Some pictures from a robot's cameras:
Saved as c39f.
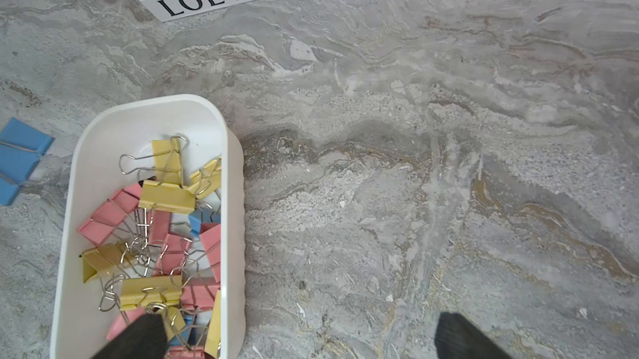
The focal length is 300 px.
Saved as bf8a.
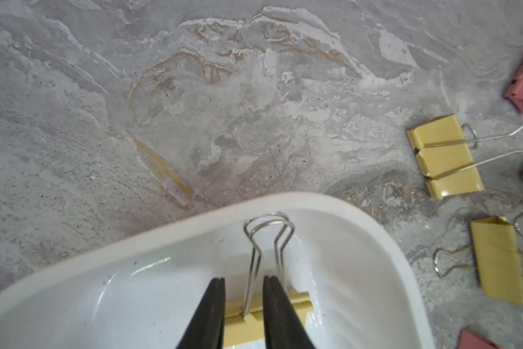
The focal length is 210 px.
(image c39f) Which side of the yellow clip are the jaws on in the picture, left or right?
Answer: right
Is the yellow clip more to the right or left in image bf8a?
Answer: right
